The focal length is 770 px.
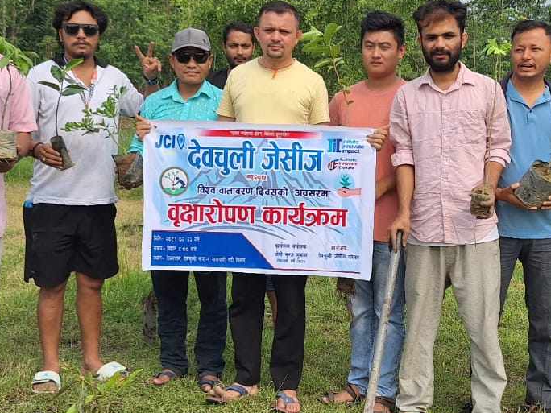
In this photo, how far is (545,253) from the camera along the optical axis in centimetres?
406

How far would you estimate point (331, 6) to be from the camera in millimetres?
13601

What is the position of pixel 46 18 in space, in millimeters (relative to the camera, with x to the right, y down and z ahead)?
(-10550, -8744, 36021)

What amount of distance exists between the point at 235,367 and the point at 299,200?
1.33 m

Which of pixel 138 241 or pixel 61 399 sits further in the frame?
pixel 138 241

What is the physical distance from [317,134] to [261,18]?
2.51 ft

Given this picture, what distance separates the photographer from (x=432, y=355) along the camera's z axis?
13.6ft

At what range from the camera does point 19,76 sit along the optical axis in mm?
4194

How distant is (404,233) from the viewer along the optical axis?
3984mm

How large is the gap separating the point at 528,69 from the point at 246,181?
166cm

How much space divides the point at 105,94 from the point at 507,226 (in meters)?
2.42

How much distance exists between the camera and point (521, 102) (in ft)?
13.5

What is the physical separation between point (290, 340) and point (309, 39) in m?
1.76

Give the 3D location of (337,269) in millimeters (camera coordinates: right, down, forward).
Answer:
(344, 335, 4198)

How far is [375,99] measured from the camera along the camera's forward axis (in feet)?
14.2

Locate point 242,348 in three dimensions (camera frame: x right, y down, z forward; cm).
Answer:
(-18, 82, 457)

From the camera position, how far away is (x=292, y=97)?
4296 mm

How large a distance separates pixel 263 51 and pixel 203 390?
1981 mm

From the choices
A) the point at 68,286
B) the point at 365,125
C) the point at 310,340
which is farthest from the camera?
the point at 68,286

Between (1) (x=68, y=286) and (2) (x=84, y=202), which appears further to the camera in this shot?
(1) (x=68, y=286)

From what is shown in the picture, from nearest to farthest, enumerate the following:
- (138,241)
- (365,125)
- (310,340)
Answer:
(365,125)
(310,340)
(138,241)

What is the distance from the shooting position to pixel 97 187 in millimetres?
4495

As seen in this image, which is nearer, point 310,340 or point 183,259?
point 183,259
